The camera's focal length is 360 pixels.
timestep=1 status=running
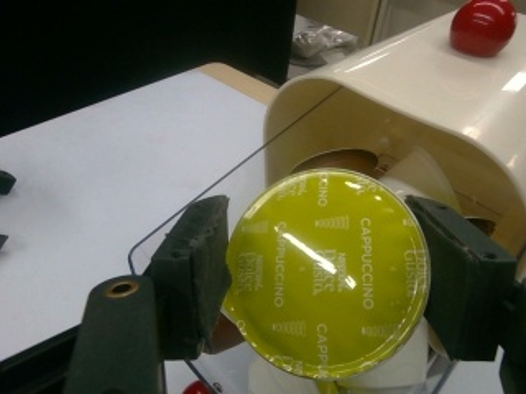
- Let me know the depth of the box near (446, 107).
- ~12.0 centimeters
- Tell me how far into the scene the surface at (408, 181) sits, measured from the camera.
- ~18.3 centimeters
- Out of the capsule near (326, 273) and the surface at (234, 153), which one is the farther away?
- the surface at (234, 153)
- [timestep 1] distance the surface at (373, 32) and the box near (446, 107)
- ~166.6 centimeters
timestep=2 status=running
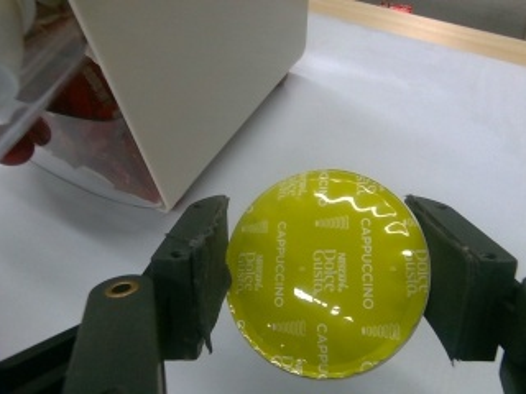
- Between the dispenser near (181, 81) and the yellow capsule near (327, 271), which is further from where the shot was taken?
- the dispenser
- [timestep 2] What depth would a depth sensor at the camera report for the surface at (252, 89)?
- ~20.6 centimeters
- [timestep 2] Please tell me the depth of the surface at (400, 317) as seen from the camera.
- ~8.0 centimeters
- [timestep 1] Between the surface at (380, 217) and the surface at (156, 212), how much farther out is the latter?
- ~28.3 centimeters
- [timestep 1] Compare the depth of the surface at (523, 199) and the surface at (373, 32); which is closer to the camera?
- the surface at (523, 199)
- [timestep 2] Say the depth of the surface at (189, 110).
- ~16.3 centimeters
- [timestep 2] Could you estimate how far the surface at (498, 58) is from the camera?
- ~29.6 centimeters
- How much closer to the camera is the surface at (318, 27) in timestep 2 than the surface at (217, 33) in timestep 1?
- 91.3 centimeters
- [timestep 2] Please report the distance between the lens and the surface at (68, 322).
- ~17.3 centimeters
